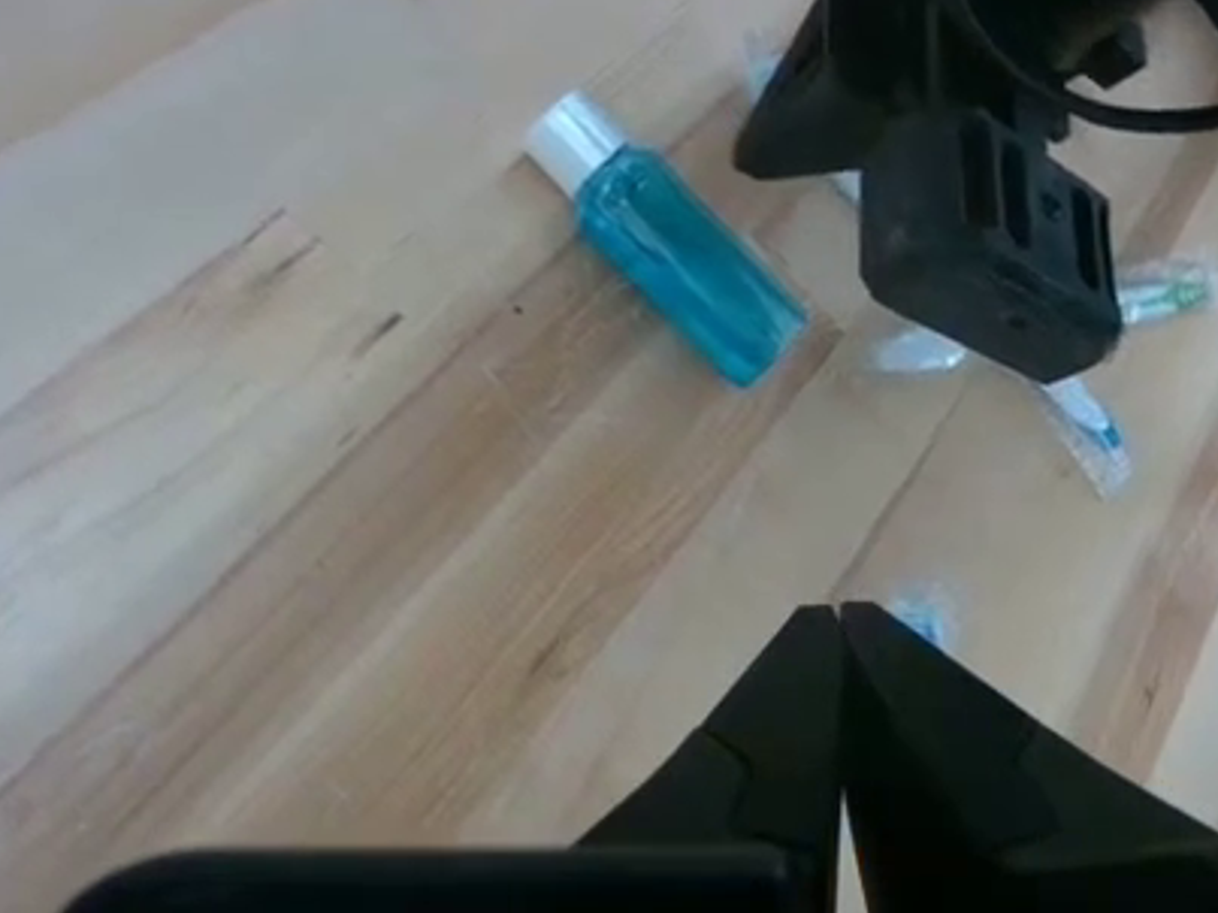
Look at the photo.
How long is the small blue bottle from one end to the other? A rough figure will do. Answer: 9 cm
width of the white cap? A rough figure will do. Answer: 2 cm
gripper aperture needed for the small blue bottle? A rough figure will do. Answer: 3 cm
